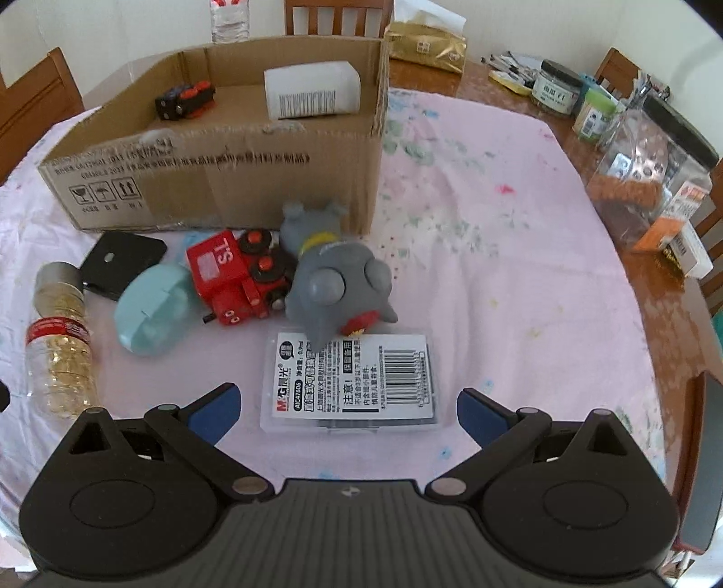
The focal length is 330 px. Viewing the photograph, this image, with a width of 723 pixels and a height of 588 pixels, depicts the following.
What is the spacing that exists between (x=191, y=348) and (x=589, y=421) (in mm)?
184

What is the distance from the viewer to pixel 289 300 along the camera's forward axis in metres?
0.16

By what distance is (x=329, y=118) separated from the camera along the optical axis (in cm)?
26.7

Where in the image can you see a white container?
[312, 93]

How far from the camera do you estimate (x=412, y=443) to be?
15.4 centimetres

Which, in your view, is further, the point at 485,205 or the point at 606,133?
the point at 606,133

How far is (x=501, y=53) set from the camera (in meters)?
0.94

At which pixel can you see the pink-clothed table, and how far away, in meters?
(497,235), 0.228 meters

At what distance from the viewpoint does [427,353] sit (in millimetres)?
170

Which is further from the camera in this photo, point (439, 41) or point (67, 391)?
point (439, 41)

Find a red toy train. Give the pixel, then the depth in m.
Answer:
(235, 276), 0.166 m

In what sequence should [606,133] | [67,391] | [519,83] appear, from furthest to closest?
[519,83] → [606,133] → [67,391]

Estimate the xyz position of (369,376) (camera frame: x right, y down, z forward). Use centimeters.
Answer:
(0.9, 3.2, 16.2)

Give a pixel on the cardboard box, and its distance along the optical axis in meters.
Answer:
(217,181), 0.174 meters

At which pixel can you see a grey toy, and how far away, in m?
(337,290), 0.151 m

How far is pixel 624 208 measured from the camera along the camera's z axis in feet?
0.76

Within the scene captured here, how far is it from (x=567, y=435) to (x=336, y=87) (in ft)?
0.96

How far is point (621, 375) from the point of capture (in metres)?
0.18

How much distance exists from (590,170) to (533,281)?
0.24m

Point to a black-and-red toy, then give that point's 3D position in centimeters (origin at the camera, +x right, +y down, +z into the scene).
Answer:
[185,100], at (-16.2, -20.7, 25.5)

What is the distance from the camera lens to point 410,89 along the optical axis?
357 mm

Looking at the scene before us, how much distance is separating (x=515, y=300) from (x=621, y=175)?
0.732 ft

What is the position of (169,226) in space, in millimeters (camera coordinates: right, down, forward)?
(-129, -59, 209)
